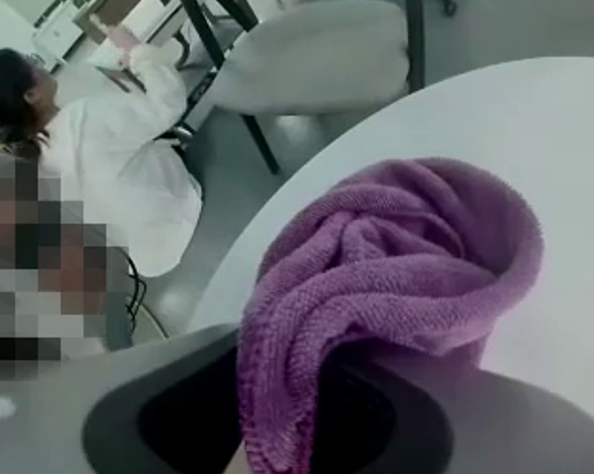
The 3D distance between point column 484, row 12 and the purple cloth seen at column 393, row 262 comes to 55.7 in.
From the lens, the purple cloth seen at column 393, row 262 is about 3.5 in away.
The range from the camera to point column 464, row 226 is 4.2 in.
